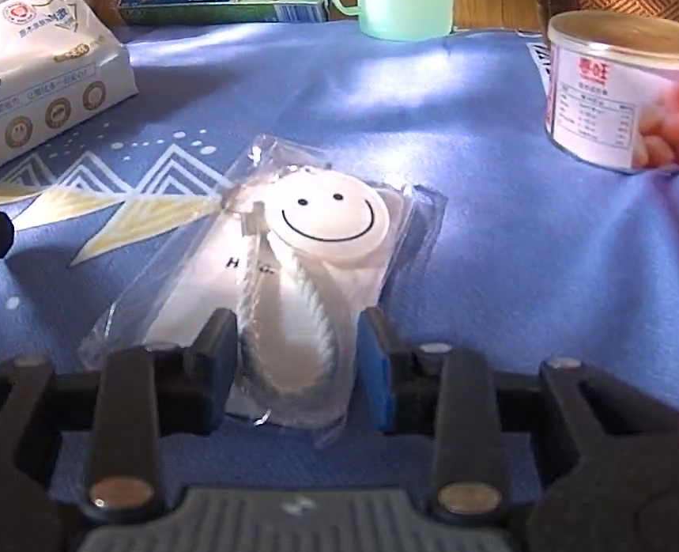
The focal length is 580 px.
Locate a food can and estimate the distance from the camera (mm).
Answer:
(628, 97), 220 mm

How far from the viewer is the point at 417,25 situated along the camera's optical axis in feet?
1.351

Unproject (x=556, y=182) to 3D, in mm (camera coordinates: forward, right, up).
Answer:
(238, 93, 37)

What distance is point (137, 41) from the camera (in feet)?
1.438

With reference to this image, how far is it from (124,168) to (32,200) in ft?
0.156

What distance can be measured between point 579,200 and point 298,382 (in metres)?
0.151

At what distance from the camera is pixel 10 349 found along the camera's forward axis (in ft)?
0.574

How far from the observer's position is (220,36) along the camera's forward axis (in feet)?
1.430

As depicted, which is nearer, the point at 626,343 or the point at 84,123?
the point at 626,343

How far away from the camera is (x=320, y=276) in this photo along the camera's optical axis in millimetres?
158

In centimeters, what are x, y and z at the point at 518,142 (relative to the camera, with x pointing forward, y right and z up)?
(26.5, 8.5, 6.1)

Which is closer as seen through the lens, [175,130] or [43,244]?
[43,244]

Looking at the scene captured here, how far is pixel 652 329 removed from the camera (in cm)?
16.7

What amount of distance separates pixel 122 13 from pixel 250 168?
33.6 centimetres

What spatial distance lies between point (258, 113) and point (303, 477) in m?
0.215

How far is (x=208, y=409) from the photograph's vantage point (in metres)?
0.099

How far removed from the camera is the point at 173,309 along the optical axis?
0.173m

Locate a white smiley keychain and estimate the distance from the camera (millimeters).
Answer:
(303, 232), 168 millimeters

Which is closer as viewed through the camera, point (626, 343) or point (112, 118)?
point (626, 343)
